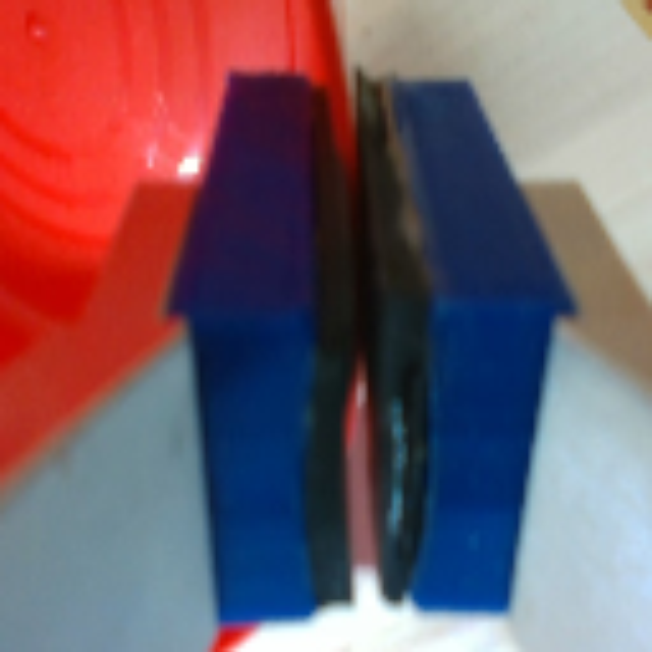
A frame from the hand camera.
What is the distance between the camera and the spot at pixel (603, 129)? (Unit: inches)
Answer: approximately 10.0 inches
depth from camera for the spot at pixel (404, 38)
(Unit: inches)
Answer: approximately 9.1 inches
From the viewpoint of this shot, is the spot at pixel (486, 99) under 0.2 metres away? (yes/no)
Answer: no
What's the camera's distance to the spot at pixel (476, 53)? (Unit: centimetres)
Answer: approximately 23.6 centimetres
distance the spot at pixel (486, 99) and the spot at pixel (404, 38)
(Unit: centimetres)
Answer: approximately 3.8 centimetres
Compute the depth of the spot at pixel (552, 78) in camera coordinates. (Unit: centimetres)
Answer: approximately 24.2 centimetres
